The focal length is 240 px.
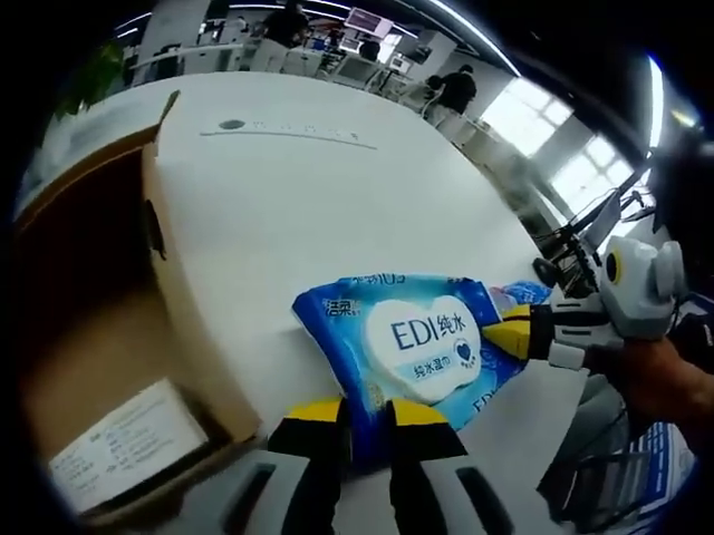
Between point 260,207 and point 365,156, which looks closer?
point 260,207

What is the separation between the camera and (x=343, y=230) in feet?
0.727

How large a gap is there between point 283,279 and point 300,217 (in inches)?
2.79

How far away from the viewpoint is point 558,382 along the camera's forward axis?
26.6 centimetres

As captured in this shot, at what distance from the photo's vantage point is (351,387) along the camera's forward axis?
0.102m

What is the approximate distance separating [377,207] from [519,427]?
1.006 ft

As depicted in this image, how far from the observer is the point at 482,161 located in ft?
11.311

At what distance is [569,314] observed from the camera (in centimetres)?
15.5

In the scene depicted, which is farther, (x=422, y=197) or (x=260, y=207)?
(x=422, y=197)

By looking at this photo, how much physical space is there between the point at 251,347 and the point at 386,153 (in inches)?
15.19

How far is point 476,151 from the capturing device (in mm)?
3371

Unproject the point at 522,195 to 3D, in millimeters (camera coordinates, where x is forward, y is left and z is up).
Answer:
(1681, -1413, 866)

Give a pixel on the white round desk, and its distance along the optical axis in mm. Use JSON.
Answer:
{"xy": [334, 211], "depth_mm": 230}

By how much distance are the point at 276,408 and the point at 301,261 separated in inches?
4.47

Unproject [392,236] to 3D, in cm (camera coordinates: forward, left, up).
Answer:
(24.8, -2.6, 5.7)

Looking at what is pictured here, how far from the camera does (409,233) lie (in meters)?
0.266

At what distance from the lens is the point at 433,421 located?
0.086 meters

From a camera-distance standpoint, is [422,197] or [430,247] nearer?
[430,247]

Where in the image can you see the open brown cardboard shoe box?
(99, 333)
